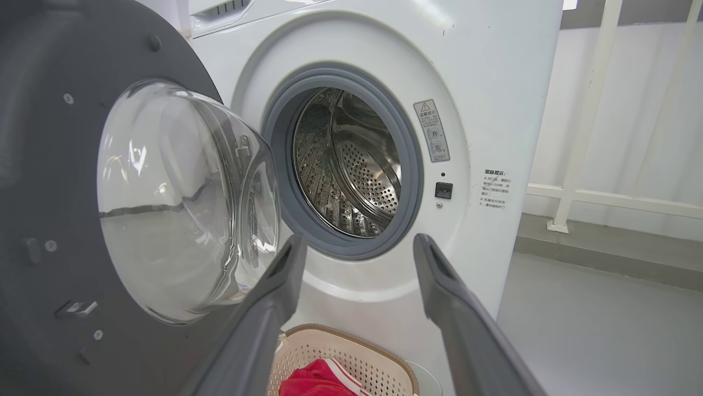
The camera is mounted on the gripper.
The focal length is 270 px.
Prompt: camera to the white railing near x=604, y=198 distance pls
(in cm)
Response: around 91.5 cm

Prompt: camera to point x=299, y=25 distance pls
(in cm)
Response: around 38.9 cm

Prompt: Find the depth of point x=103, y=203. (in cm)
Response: around 19.2 cm

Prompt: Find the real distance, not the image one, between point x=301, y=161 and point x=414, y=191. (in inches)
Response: around 13.1 in

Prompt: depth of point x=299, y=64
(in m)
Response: around 0.420 m

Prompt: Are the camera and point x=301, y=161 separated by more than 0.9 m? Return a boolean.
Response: false

